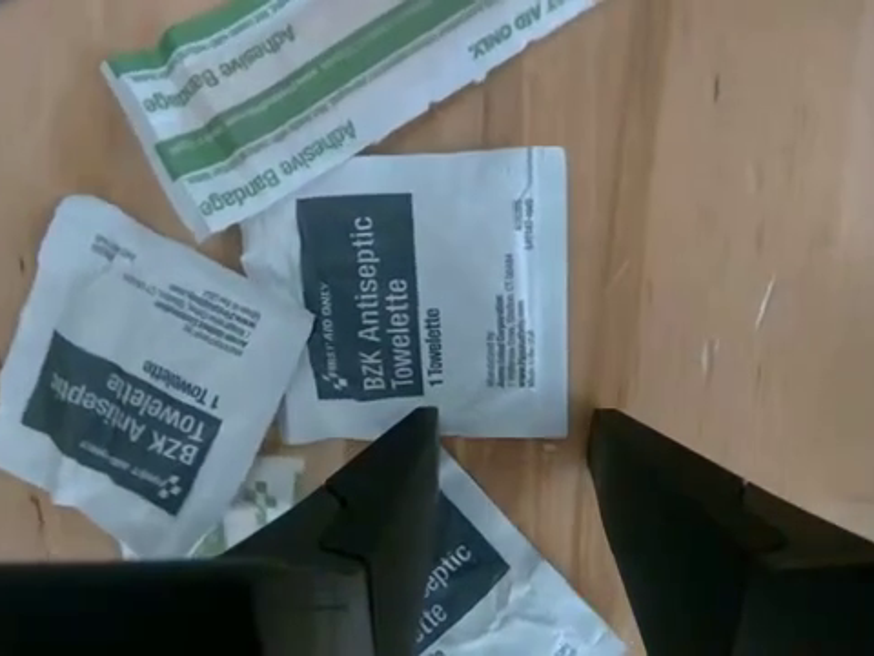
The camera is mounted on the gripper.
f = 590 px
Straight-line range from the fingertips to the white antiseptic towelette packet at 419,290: 1.3 in.
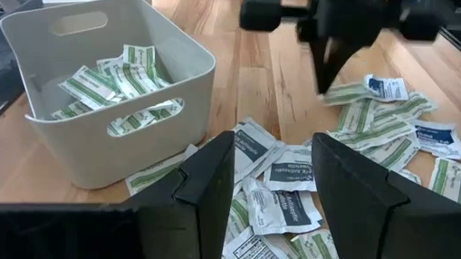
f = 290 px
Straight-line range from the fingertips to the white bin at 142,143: 6.1 in.
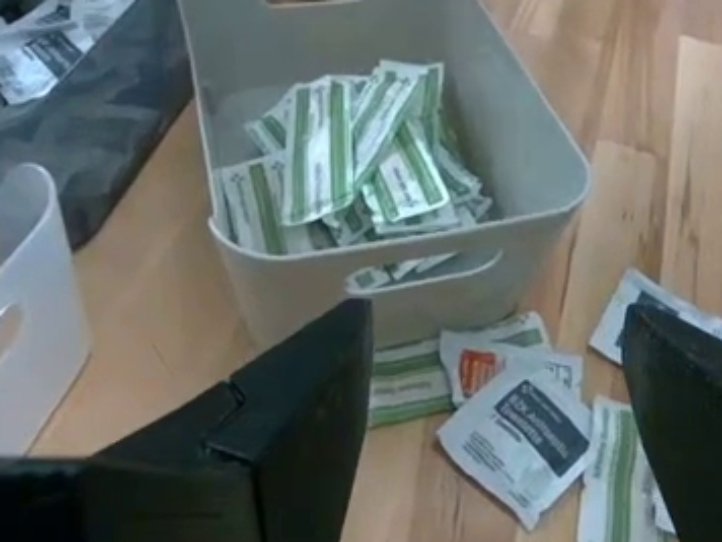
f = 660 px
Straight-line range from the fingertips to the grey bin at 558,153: 6.5 in.
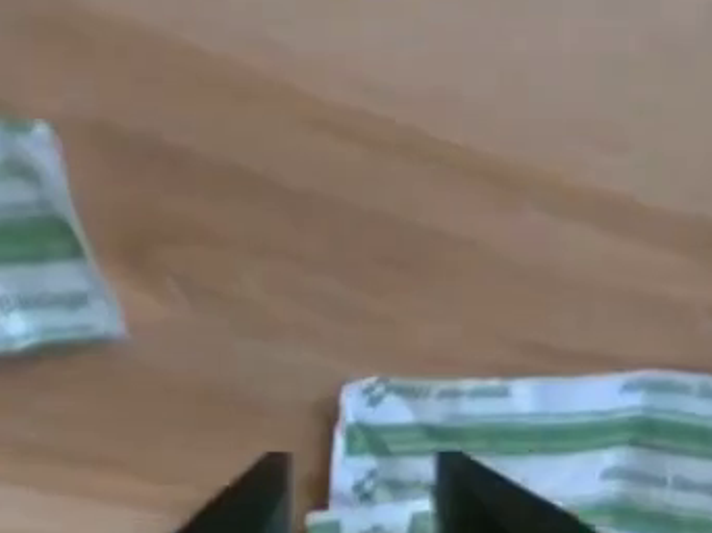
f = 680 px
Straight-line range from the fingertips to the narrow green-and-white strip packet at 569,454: 2.0 in.
